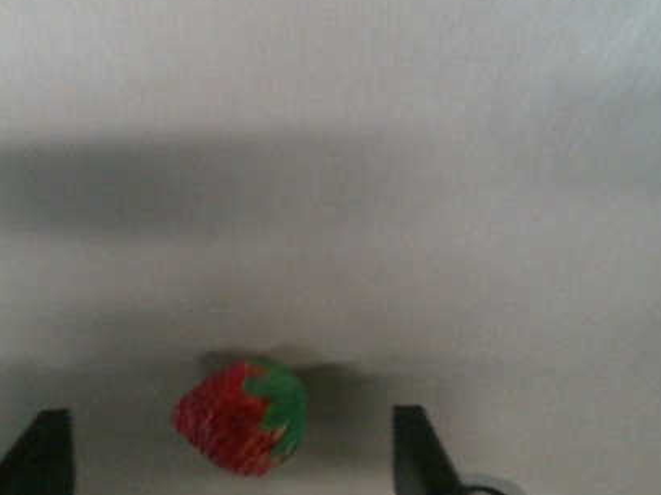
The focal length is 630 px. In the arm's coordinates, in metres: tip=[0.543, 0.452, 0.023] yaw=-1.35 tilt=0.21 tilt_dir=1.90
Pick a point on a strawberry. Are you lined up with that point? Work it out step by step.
Strawberry: pixel (243, 418)
Spot straight below the gripper: (236, 420)
Offset right in the picture ≈ 0.001 m
Offset up in the picture ≈ 0.001 m
Picture right, in the arm's axes = (cos(yaw), sin(yaw)) = (cos(-1.35), sin(-1.35)) = (0.219, -0.976)
Picture up, in the arm's axes = (-sin(yaw), cos(yaw)) = (0.976, 0.219)
Move = offset right · picture right + offset up · picture up = 0.001 · (0.219, -0.976) + 0.001 · (0.976, 0.219) = (0.001, -0.001) m
Goal = tip + move = (0.543, 0.452) + (0.001, -0.001) = (0.544, 0.451) m
Length of the move = √(0.001² + (-0.001)²) = 0.001 m
Lined up (within 0.02 m)? 0.001 < 0.02, so yes
